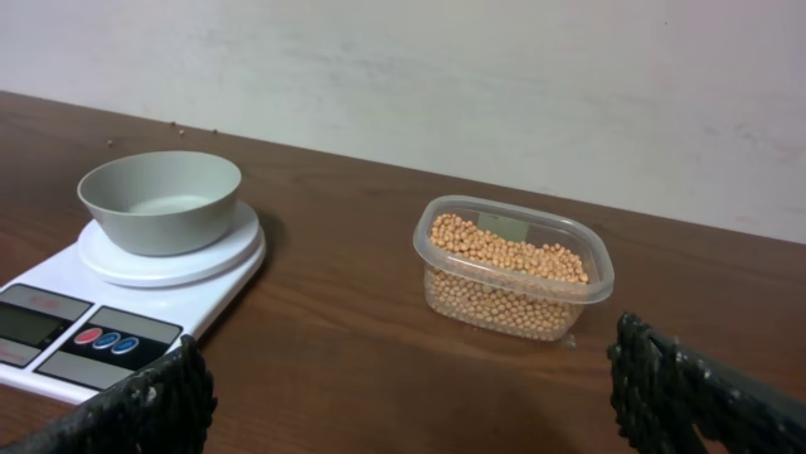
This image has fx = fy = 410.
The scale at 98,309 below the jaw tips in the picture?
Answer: No
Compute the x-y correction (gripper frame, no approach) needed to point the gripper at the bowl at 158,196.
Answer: 227 mm left, 62 mm down
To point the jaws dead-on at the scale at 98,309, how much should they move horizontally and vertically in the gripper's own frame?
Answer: 218 mm left, 106 mm down
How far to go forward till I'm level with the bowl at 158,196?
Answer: Approx. 283 mm
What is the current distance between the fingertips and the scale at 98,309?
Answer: Approx. 294 mm
